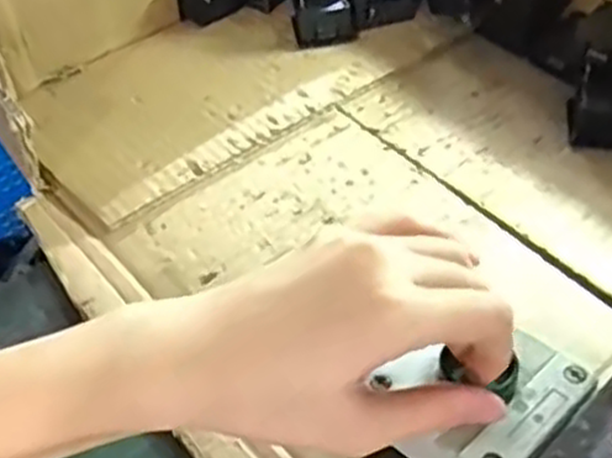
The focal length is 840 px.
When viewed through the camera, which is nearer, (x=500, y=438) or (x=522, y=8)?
(x=500, y=438)

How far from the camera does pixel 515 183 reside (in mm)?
467

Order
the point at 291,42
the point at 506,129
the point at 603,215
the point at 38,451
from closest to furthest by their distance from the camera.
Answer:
the point at 38,451, the point at 603,215, the point at 506,129, the point at 291,42

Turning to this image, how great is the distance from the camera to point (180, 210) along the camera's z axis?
1.499 ft

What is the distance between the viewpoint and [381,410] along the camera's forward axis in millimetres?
279

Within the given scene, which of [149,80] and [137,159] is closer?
[137,159]

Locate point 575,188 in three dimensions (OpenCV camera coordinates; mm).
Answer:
(147, -22, 464)

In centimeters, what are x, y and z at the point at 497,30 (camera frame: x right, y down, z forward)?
(12.5, -13.0, 55.2)

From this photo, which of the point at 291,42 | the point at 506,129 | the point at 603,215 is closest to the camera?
the point at 603,215

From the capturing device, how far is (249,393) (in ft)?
0.886

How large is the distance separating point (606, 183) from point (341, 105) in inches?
6.27

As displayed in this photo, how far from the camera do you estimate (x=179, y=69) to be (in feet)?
1.818

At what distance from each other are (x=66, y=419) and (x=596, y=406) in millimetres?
181

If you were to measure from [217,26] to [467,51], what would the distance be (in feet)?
0.569

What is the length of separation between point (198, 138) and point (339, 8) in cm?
13.5

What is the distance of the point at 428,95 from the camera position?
52.3 cm

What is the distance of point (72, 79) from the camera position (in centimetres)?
55.8

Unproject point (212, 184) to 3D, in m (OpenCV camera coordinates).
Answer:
(-0.052, -0.025, 0.469)

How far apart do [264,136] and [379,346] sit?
0.252 meters

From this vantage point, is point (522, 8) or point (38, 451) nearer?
point (38, 451)

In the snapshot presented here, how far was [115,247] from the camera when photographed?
446 mm

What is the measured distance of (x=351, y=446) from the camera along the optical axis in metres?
0.279

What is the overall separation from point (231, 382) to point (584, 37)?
1.077 ft
